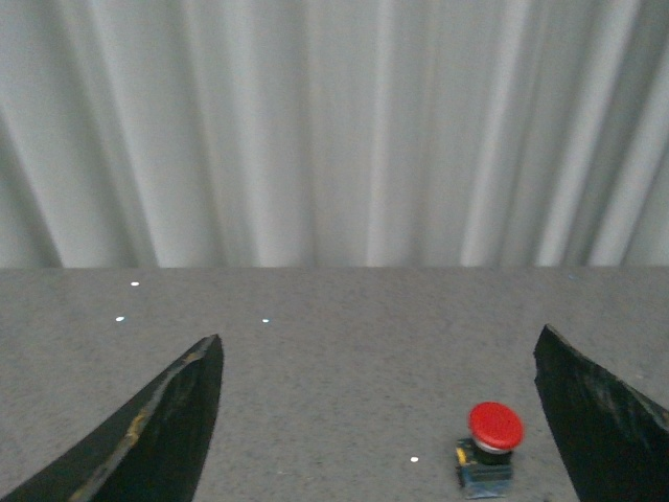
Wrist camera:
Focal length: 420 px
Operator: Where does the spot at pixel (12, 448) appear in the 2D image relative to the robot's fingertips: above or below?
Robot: Below.
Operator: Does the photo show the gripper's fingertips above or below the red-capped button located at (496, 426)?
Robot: Above.
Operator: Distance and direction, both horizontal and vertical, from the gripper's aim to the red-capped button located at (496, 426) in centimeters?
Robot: Right: 10.7 cm, down: 18.3 cm.
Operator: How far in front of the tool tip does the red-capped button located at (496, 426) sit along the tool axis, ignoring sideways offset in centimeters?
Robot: 11.9 cm.
